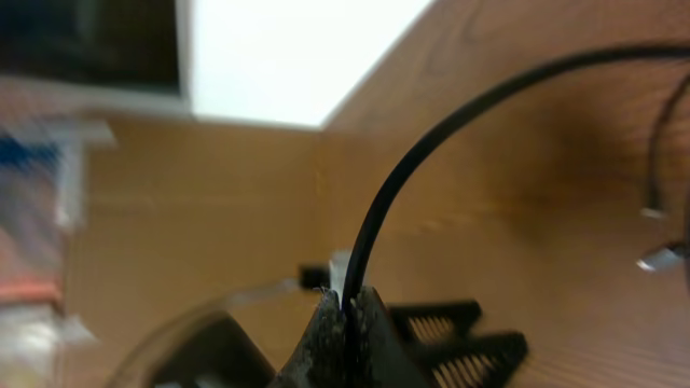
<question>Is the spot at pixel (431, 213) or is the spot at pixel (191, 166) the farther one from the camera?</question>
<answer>spot at pixel (191, 166)</answer>
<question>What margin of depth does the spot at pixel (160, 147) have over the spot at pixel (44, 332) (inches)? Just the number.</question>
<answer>6.1</answer>
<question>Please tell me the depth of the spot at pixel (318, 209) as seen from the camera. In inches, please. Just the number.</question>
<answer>38.8</answer>
